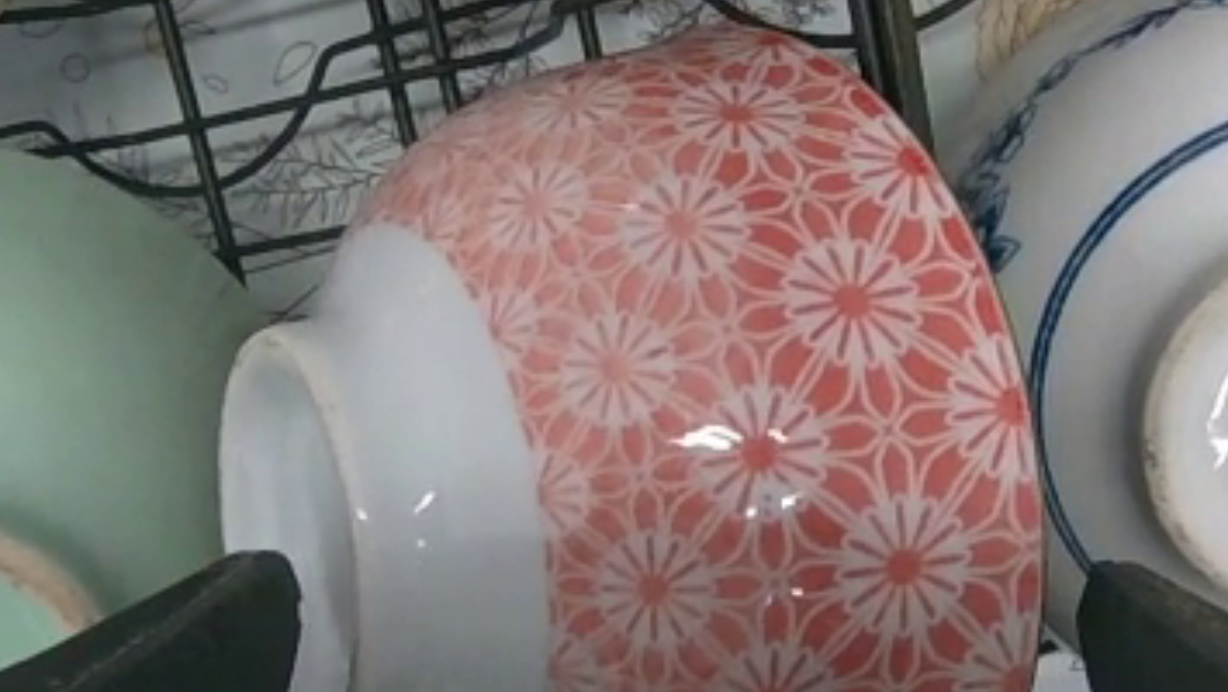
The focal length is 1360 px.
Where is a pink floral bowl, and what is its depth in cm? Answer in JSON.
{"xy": [631, 454], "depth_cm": 12.4}
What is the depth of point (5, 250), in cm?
18.5
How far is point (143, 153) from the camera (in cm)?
27.1
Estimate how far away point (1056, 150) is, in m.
0.172
